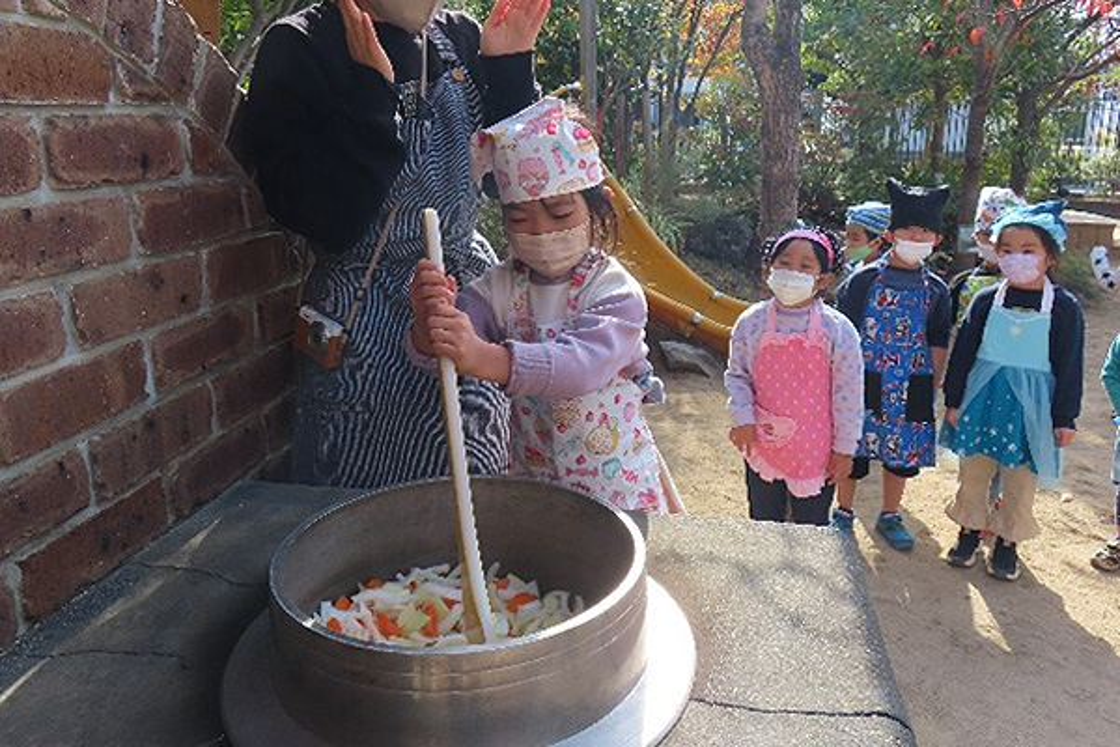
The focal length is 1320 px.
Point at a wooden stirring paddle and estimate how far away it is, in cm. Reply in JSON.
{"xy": [458, 477], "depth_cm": 143.3}
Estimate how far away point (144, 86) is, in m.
1.61
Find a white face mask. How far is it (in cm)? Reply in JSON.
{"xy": [551, 249], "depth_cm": 182.7}
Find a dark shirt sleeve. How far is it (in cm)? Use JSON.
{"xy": [320, 131], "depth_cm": 171.8}
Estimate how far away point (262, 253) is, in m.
1.88
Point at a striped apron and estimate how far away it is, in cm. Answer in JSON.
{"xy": [378, 368], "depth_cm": 180.4}
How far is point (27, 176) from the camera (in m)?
1.44
